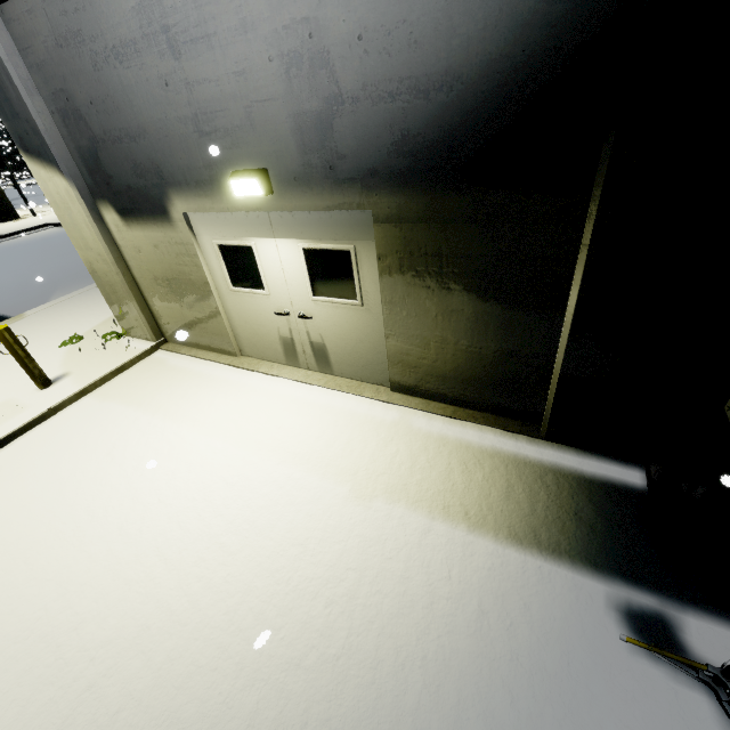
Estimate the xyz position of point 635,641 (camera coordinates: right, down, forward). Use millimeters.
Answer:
(1963, 2004, 2645)

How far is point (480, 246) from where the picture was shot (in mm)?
3574

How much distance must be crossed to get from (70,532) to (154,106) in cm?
500

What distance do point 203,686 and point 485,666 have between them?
212 cm

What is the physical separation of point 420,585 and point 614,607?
1.51 m

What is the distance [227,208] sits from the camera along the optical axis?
474cm

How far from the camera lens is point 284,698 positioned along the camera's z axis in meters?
2.66

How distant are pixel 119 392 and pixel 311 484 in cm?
419

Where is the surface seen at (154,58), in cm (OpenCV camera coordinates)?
(-232, -337, 402)

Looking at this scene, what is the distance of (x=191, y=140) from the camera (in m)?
4.41

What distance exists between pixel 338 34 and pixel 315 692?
5.23 meters

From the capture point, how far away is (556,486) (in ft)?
12.4

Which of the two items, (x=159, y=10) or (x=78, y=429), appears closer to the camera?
(x=159, y=10)

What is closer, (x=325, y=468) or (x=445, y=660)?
(x=445, y=660)

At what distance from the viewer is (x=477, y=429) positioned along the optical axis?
4.53m

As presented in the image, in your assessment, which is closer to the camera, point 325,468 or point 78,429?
point 325,468

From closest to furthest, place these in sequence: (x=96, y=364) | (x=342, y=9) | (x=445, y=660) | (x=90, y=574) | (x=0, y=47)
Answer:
(x=445, y=660) → (x=342, y=9) → (x=90, y=574) → (x=0, y=47) → (x=96, y=364)

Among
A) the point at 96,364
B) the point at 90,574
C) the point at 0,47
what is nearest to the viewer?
the point at 90,574

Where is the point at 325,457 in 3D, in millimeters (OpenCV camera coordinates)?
(-481, 1135, 4457)

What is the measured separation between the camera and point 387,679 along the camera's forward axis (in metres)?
2.67

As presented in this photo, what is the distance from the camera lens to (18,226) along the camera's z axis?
21.9 m

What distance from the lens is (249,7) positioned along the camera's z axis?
331 cm

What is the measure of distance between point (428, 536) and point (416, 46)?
425 centimetres
